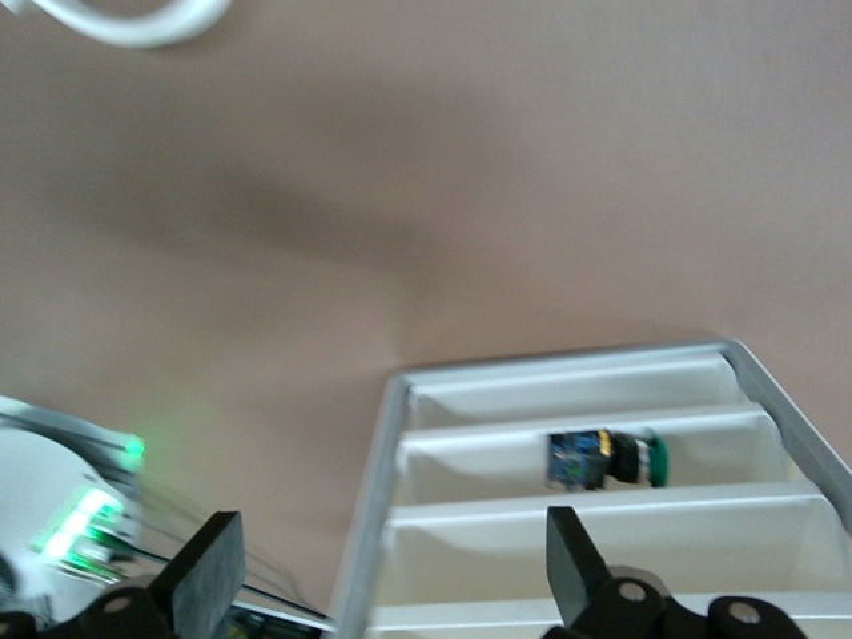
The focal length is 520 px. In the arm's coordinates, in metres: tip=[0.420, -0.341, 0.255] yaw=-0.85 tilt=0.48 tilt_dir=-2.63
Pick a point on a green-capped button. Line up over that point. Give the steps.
Green-capped button: pixel (606, 459)
Where the gripper would land: (450, 221)
Offset right in the image ≈ 0.111 m
Offset up in the image ≈ -0.120 m
Image right, in the arm's axes = (cos(yaw), sin(yaw)) = (cos(-0.85), sin(-0.85)) = (0.660, -0.751)
Image up, in the arm's axes = (-sin(yaw), cos(yaw)) = (0.751, 0.660)
Move = offset right · image right + offset up · image up = 0.111 · (0.660, -0.751) + (-0.120) · (0.751, 0.660) = (-0.017, -0.163) m
New position = tip + move = (0.420, -0.341) + (-0.017, -0.163) = (0.403, -0.504) m
Distance to move = √((-0.017)² + (-0.163)²) = 0.164 m
Lined up already (within 0.02 m)? 0.164 ≥ 0.02, so no
